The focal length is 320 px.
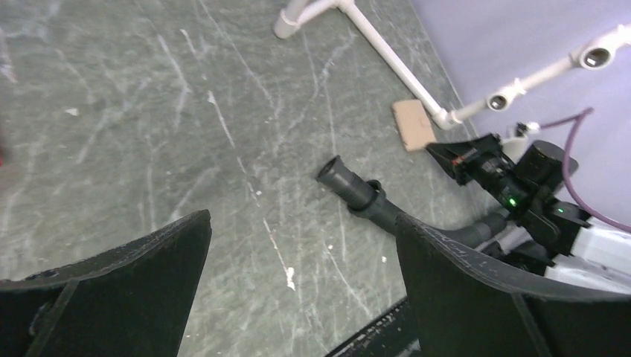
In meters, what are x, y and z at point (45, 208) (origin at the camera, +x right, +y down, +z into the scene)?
(-0.306, 0.032, 0.360)

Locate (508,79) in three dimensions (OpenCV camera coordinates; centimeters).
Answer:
(45.1, -23.6, 74.1)

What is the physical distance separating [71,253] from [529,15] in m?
0.90

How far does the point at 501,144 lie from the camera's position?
1.895ft

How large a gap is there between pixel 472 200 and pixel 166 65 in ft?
2.14

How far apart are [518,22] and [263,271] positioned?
2.421ft

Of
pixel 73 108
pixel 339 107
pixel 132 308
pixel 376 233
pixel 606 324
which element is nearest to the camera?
pixel 606 324

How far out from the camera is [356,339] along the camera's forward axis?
1.599 feet

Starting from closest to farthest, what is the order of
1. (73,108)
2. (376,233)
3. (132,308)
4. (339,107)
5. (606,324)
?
(606,324), (132,308), (73,108), (376,233), (339,107)

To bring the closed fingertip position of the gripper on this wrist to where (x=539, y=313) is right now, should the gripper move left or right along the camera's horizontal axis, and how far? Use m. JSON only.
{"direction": "right", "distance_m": 0.044}

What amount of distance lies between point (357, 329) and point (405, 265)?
1.347ft

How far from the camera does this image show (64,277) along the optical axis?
75 mm

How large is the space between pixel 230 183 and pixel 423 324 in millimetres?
395

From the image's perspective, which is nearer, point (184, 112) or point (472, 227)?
point (184, 112)

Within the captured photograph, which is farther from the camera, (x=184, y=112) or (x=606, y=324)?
(x=184, y=112)

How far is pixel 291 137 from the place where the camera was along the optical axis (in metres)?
0.54

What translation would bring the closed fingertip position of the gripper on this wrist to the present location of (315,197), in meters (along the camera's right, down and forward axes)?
(0.007, 0.010, 0.378)

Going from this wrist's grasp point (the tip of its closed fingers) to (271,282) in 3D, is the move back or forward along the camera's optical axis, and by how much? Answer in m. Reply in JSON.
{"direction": "forward", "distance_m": 0.304}

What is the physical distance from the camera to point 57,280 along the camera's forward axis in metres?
0.07

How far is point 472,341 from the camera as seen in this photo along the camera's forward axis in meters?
0.08

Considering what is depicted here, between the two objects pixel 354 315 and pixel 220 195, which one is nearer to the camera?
pixel 220 195

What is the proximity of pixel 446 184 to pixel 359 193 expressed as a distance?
276mm

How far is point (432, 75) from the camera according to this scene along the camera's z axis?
779 mm

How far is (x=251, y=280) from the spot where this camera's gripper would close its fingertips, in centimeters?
32.7

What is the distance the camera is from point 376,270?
1.771ft

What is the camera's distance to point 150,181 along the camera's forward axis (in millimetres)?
420

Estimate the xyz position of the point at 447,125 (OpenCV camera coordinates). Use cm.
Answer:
(29.6, -12.3, 71.2)
